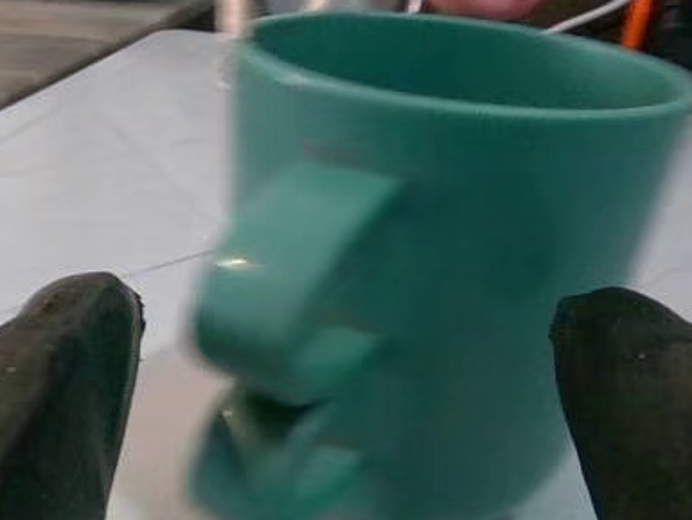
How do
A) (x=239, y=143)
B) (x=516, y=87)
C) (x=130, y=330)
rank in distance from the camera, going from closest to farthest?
(x=130, y=330)
(x=239, y=143)
(x=516, y=87)

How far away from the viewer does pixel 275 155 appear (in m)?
0.113

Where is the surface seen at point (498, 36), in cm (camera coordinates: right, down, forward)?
(3.4, -4.9, 16.6)

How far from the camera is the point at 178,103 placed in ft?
1.375

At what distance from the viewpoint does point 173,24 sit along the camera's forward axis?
643 millimetres

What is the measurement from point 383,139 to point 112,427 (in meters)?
0.052

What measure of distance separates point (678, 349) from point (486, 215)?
3.6 cm

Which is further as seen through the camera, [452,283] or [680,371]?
[452,283]

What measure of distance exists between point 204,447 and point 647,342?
0.190 ft

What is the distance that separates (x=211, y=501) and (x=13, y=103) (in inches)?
14.61

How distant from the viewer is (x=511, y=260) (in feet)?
0.361

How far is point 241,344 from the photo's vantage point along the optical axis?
0.282 feet

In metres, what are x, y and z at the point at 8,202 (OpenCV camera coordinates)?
(-0.133, -0.023, 0.280)

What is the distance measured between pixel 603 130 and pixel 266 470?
65 mm

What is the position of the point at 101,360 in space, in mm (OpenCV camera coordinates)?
(-28, 12, 82)

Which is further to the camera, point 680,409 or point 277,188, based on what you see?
point 277,188

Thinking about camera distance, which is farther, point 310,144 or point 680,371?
point 310,144

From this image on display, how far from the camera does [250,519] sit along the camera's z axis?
0.325 feet

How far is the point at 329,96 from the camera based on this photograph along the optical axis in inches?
4.05

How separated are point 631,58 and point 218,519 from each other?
11.7 centimetres

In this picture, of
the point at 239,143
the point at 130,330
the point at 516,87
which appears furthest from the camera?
the point at 516,87

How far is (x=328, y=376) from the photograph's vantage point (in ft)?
0.327

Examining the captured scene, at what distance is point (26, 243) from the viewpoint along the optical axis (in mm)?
251
